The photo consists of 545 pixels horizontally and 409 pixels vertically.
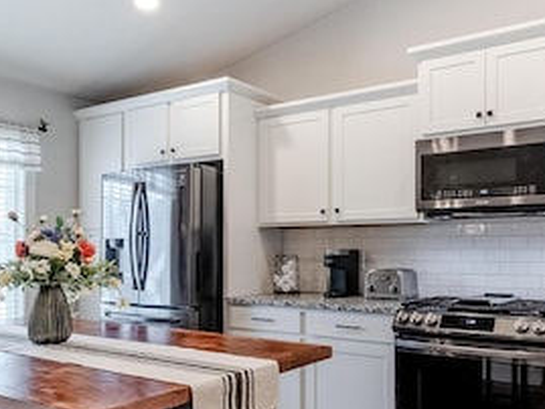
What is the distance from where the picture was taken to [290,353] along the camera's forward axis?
1.86 meters

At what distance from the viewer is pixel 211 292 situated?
12.0 feet

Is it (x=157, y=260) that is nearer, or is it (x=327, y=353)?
(x=327, y=353)

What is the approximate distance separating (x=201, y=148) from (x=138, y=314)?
121 centimetres

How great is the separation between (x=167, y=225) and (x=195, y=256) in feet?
1.05

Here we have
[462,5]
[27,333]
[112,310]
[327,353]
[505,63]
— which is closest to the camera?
[327,353]

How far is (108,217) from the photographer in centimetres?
431

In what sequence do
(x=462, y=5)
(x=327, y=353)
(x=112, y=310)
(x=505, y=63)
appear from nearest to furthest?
(x=327, y=353) → (x=505, y=63) → (x=462, y=5) → (x=112, y=310)

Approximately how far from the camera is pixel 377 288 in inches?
136

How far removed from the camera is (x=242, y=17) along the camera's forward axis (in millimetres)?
3899

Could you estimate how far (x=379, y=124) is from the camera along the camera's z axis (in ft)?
11.3

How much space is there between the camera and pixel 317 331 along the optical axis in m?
3.27

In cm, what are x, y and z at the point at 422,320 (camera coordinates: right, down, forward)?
(75, 58, 276)

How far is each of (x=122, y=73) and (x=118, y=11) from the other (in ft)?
2.89

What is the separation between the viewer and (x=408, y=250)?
3584 millimetres

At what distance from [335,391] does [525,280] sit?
1254 millimetres

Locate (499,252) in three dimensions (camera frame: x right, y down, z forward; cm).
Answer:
(133, 28, 322)

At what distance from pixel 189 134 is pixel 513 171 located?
215 centimetres

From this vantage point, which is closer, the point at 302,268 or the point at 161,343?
the point at 161,343

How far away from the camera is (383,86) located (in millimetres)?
3443

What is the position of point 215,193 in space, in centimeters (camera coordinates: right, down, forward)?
(-36, -6, 377)

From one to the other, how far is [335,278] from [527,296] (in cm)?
118

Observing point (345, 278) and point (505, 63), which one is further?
point (345, 278)
